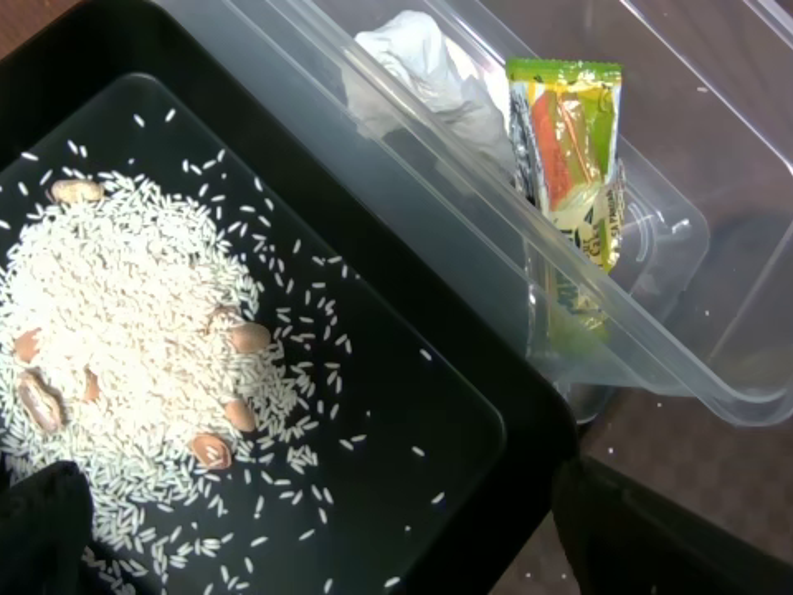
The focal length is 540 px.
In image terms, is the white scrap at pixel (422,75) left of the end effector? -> no
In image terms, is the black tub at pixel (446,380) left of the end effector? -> no
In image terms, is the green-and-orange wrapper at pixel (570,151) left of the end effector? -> no
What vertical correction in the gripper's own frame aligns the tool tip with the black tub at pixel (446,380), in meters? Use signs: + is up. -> -0.071
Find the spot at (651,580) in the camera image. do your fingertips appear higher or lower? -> higher
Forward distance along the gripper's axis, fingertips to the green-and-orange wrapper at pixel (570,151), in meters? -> 0.181
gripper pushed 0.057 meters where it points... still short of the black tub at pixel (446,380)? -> yes
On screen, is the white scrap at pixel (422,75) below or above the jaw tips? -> above
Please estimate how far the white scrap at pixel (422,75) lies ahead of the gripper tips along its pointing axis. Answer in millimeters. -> 181
